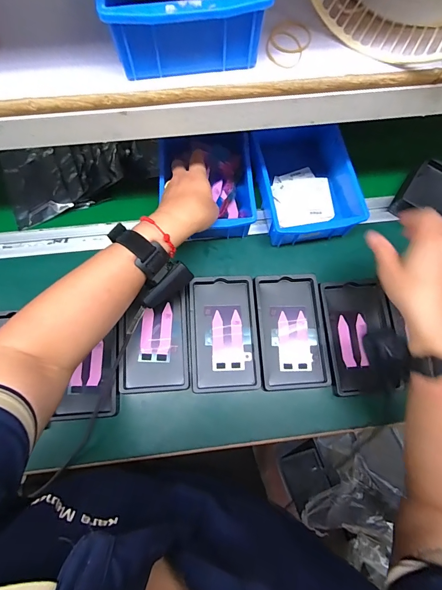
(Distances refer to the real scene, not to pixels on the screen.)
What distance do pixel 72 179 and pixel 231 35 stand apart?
327mm

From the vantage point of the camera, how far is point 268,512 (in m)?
0.306

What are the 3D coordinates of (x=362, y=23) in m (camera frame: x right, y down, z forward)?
(0.136, -0.261, 0.319)

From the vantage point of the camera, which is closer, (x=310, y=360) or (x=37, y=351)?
(x=37, y=351)

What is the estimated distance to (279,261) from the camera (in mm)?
506

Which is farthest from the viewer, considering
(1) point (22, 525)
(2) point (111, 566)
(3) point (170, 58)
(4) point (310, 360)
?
(4) point (310, 360)

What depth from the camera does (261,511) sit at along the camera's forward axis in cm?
30.6

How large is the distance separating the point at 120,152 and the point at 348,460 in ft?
2.462

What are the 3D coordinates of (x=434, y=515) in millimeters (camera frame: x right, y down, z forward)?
(204, 210, 315)

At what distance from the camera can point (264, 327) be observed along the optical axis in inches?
18.53

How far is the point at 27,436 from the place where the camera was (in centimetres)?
26.6

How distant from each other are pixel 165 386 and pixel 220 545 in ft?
0.719

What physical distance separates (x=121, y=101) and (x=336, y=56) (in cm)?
20.6

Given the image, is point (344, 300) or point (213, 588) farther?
point (344, 300)

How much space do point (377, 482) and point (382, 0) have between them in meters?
0.764

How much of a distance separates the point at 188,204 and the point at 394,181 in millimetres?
383

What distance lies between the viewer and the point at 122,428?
43.7cm

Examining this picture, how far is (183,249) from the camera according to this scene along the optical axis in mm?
486

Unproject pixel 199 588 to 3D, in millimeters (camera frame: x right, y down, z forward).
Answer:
(-13, 187, 211)

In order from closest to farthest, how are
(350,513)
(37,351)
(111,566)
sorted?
1. (111,566)
2. (37,351)
3. (350,513)

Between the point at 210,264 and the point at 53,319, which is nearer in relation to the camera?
the point at 53,319

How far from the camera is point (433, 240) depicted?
33.1 centimetres

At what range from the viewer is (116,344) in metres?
0.445
